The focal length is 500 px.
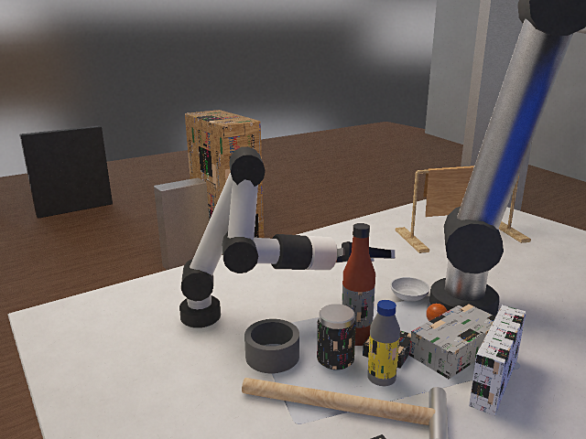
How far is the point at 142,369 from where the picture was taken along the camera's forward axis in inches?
34.49

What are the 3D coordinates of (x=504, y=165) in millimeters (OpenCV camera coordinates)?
(388, -98, 911)

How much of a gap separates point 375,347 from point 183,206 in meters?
1.96

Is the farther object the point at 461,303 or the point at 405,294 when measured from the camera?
the point at 405,294

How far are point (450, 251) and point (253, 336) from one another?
41.4 cm

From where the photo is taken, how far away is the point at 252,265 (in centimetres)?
89.4

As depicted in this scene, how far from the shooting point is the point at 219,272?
1.23 m

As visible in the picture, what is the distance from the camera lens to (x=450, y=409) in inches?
30.75

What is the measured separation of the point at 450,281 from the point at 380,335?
1.004 feet

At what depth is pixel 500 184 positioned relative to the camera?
0.92 metres

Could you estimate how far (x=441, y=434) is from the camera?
697mm

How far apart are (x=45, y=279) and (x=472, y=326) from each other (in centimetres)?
239.0

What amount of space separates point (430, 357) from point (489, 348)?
0.419 feet

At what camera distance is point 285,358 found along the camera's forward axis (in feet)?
2.82

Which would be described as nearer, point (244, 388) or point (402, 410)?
point (402, 410)

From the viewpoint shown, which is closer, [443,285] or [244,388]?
[244,388]

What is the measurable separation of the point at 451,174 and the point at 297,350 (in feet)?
2.34

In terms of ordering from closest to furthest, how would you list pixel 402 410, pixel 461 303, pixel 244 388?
pixel 402 410, pixel 244 388, pixel 461 303

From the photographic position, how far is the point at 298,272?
122.3 cm

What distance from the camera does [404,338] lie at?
911 millimetres

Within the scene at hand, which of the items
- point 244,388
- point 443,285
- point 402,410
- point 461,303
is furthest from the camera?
point 443,285

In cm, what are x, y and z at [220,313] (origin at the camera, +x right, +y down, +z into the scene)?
(-15.0, 19.3, 102.5)

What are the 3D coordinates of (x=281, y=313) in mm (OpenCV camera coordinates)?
(-24, 197, 1047)
